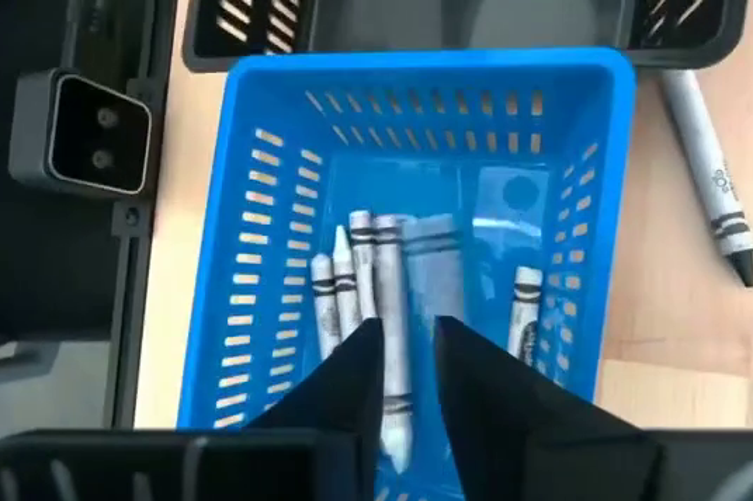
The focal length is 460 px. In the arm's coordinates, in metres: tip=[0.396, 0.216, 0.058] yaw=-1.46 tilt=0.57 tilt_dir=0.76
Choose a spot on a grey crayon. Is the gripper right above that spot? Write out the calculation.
Grey crayon: pixel (395, 368)
Going straight down, the gripper lands at: (461, 320)
Error right in the picture ≈ -0.022 m
Error up in the picture ≈ -0.017 m
Picture right, in the arm's axes = (cos(yaw), sin(yaw)) = (cos(-1.46), sin(-1.46)) = (0.111, -0.994)
Picture up, in the arm's axes = (-sin(yaw), cos(yaw)) = (0.994, 0.111)
Move = error right × picture right + error up × picture up = -0.022 × (0.111, -0.994) + (-0.017) × (0.994, 0.111) = (-0.019, 0.020) m
New position = tip + move = (0.396, 0.216) + (-0.019, 0.020) = (0.377, 0.236) m
Distance to move = √((-0.019)² + 0.020²) = 0.028 m
Lined up (within 0.02 m)? 0.028 ≥ 0.02, so no
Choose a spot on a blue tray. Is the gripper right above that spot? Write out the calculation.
Blue tray: pixel (262, 211)
Going straight down, the gripper lands at: (461, 320)
Error right in the picture ≈ -0.059 m
Error up in the picture ≈ 0.038 m
Picture right, in the arm's axes = (cos(yaw), sin(yaw)) = (cos(-1.46), sin(-1.46)) = (0.111, -0.994)
Picture up, in the arm's axes = (-sin(yaw), cos(yaw)) = (0.994, 0.111)
Move = error right × picture right + error up × picture up = -0.059 × (0.111, -0.994) + 0.038 × (0.994, 0.111) = (0.031, 0.063) m
New position = tip + move = (0.396, 0.216) + (0.031, 0.063) = (0.427, 0.279) m
Distance to move = √(0.031² + 0.063²) = 0.070 m
Lined up (within 0.02 m)? 0.070 ≥ 0.02, so no
